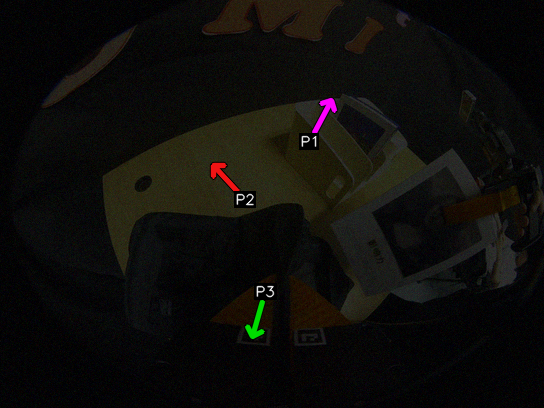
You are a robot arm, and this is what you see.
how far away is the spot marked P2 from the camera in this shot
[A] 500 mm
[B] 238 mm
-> [A] 500 mm
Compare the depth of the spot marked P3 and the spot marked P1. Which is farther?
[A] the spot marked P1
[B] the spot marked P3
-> [A] the spot marked P1
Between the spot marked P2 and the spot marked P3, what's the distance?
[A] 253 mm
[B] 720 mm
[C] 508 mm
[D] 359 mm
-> [C] 508 mm
